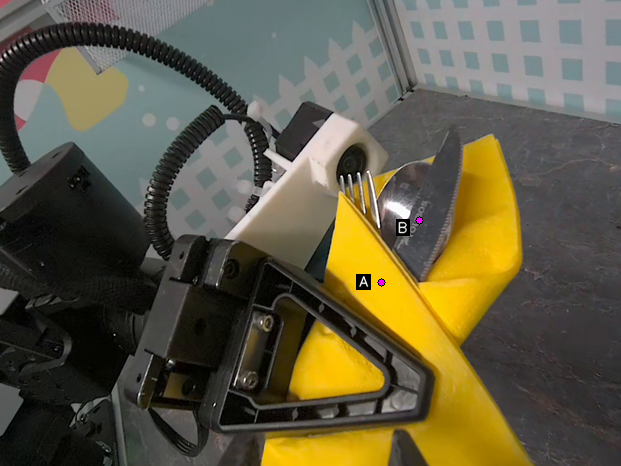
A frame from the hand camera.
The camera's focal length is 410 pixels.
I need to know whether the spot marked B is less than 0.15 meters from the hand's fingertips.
Yes.
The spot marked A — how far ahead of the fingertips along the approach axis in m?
0.069 meters along the approach axis.
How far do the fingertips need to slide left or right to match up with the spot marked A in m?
Roughly 0.024 meters right.
